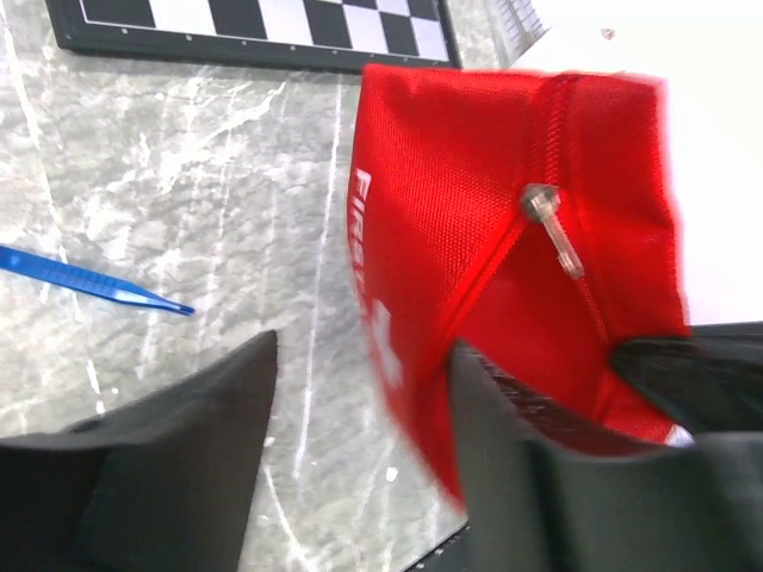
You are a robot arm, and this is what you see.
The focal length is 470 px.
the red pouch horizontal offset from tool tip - 1.0 in right.
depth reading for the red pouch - 5.3 in.
